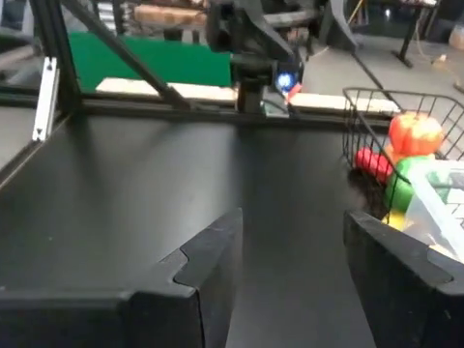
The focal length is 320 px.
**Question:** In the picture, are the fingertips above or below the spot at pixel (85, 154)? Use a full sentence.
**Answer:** In the picture, the fingertips are below the spot at pixel (85, 154).

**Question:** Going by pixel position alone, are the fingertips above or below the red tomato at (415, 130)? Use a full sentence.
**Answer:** In the image, the fingertips are below the red tomato at (415, 130).

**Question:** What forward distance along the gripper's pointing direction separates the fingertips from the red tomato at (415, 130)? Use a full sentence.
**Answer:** The along-axis distance from the fingertips to the red tomato at (415, 130) works out to 385 mm.

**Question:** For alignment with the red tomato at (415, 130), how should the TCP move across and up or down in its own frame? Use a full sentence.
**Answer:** To line the gripper up with the red tomato at (415, 130) in its own frame, it should move 212 mm to the right and 55 mm down.

